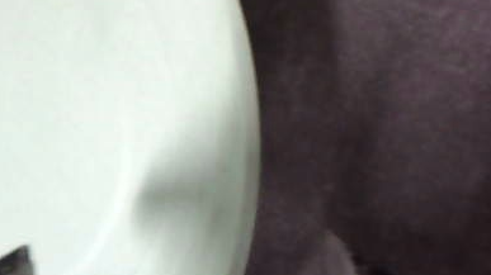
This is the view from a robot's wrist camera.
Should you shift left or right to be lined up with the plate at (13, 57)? Left.
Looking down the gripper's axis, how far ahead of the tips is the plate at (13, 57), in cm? 4.4 centimeters.
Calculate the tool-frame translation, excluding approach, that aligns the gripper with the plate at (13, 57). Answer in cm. 4.8 centimeters to the left and 3.9 centimeters up.
